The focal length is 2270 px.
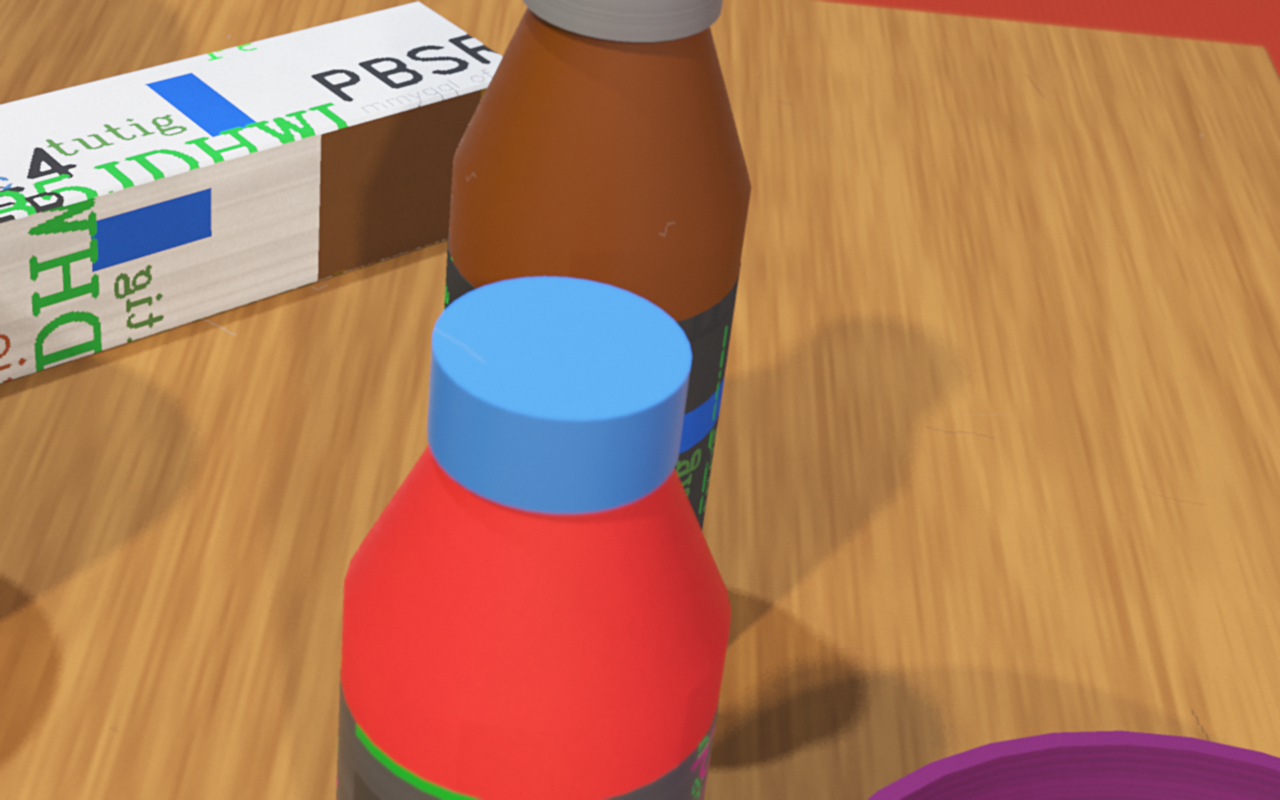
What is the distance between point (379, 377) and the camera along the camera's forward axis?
0.469 metres

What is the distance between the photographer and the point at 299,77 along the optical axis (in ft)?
1.621

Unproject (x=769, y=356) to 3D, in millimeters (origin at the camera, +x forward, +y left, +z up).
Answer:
(491, -28, 9)

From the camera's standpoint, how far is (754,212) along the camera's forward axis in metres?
0.542

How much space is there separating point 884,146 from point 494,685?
0.339m

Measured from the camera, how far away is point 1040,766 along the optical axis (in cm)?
33.2

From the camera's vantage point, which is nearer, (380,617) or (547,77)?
(380,617)

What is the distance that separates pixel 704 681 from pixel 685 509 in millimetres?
21

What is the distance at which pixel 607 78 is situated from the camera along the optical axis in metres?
0.325

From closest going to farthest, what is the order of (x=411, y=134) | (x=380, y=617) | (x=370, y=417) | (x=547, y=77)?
(x=380, y=617) < (x=547, y=77) < (x=370, y=417) < (x=411, y=134)

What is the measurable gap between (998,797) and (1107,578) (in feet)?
0.376

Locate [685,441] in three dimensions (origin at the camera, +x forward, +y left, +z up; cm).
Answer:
(35.9, -0.7, -0.7)

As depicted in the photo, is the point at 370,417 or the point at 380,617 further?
the point at 370,417

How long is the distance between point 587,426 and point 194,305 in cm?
24.4

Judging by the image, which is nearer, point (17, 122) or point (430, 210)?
point (17, 122)

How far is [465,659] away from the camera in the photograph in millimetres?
262

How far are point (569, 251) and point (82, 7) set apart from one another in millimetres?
309

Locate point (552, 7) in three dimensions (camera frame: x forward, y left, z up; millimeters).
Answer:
(322, 12, 56)

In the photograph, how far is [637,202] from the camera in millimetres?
330

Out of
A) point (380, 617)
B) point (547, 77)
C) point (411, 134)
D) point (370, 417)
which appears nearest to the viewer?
point (380, 617)

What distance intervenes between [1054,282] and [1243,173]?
3.41 inches

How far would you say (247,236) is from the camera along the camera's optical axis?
0.476 meters

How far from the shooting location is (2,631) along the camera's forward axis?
39.4 cm
